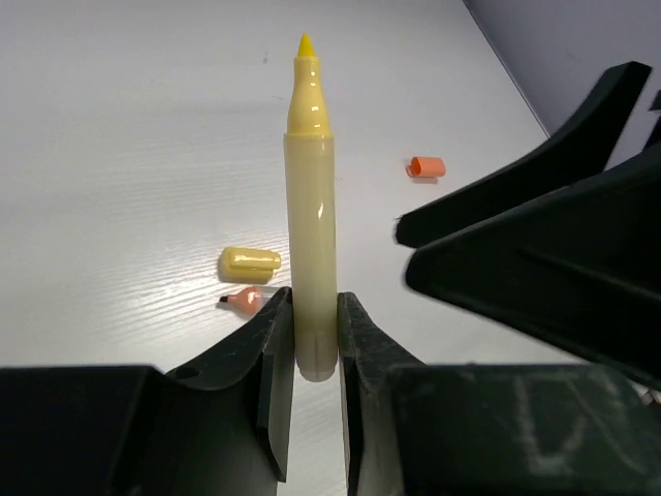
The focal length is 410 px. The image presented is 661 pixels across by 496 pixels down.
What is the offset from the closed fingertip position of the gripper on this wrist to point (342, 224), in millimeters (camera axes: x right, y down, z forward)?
(14, -44, 234)

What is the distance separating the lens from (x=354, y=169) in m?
0.42

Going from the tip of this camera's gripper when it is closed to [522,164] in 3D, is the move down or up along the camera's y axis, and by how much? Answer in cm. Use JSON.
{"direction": "up", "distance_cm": 5.4}

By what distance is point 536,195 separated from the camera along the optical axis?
0.557 ft

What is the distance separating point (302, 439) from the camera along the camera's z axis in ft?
0.93

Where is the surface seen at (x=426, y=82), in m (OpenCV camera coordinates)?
(0.127, -0.234, 0.549)

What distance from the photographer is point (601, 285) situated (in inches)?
4.42

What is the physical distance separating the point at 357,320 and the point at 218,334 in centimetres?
20.7

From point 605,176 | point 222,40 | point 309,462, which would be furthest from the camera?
point 222,40

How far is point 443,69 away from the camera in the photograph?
23.01 inches

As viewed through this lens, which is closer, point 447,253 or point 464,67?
point 447,253

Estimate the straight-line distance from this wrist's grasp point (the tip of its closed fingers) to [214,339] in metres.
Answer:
0.17

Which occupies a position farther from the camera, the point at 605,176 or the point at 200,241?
the point at 200,241

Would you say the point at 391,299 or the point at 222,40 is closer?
the point at 391,299

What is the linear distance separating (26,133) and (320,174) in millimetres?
290

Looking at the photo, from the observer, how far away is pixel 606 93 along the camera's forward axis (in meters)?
0.16

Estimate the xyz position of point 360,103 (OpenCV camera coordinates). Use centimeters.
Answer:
(3.2, -17.4, 46.9)

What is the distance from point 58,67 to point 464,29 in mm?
603

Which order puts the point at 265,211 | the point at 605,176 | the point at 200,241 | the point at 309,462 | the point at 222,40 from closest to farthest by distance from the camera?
the point at 605,176 < the point at 309,462 < the point at 200,241 < the point at 265,211 < the point at 222,40

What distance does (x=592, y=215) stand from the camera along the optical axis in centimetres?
10.7

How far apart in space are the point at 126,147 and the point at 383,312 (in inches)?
10.02

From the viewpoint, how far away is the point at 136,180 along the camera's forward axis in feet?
1.02

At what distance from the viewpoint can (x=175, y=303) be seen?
0.944 ft

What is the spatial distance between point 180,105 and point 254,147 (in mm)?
73

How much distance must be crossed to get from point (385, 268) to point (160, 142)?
0.744 ft

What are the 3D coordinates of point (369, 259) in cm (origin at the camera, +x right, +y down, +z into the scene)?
(3.4, 0.6, 38.0)

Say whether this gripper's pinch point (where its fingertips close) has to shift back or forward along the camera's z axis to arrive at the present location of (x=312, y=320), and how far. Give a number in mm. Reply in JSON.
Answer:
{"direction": "back", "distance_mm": 26}
